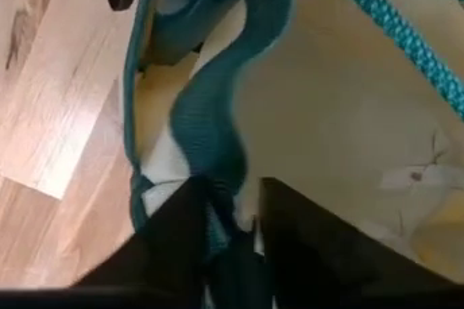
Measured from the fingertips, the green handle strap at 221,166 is 0.014 meters away.
